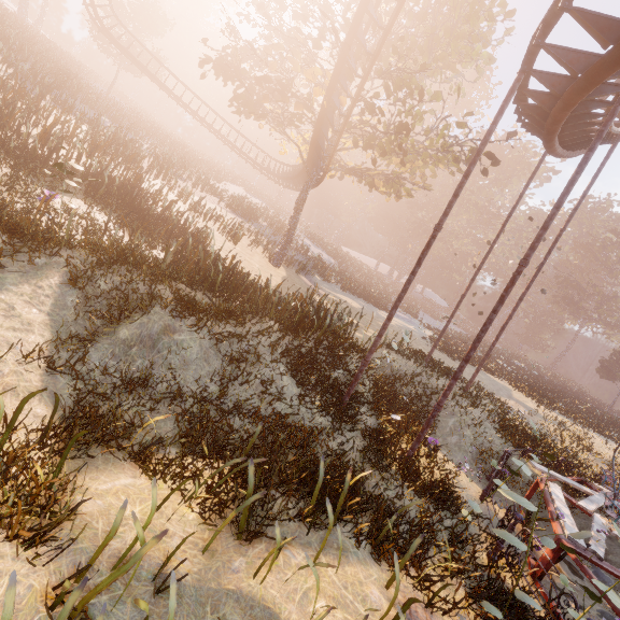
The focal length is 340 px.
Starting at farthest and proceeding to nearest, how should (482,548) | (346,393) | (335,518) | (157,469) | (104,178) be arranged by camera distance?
(104,178)
(346,393)
(482,548)
(335,518)
(157,469)

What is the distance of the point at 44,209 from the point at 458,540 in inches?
510

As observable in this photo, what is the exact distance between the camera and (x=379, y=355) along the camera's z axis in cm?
1481

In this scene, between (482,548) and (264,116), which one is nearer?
(482,548)

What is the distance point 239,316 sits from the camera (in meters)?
9.36

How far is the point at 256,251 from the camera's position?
2231 cm

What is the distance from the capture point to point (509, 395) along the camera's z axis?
21.9m

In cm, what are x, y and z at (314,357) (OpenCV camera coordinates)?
(14, 142, 1035)

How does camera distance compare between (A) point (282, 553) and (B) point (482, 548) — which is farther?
(B) point (482, 548)

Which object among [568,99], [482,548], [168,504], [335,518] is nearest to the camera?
[168,504]

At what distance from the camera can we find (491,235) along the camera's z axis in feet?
232

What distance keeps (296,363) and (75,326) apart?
17.1 feet

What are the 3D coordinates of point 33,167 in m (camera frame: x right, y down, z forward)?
(-9.84, -5.09, 11.98)

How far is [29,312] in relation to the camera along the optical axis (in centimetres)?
651

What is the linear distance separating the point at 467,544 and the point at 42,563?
23.8 feet

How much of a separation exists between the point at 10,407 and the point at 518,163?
2919 inches

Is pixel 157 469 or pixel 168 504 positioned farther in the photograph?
pixel 157 469

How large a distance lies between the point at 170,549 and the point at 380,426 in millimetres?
7034

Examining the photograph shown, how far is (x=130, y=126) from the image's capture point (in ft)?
93.6

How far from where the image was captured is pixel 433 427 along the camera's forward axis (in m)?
12.0

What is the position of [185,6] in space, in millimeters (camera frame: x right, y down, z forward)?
(-20787, -50656, 55643)

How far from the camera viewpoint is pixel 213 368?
8.17 m

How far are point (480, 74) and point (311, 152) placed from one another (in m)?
12.1
